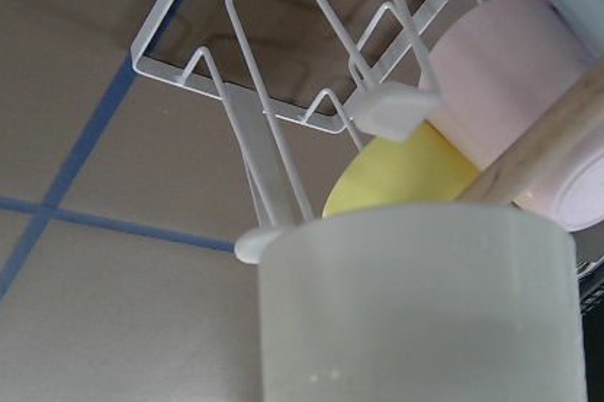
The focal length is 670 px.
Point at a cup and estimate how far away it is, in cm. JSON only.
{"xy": [423, 356], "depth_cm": 10.7}
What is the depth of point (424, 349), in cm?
10.8
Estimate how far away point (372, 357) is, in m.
0.109
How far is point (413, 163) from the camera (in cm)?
29.2
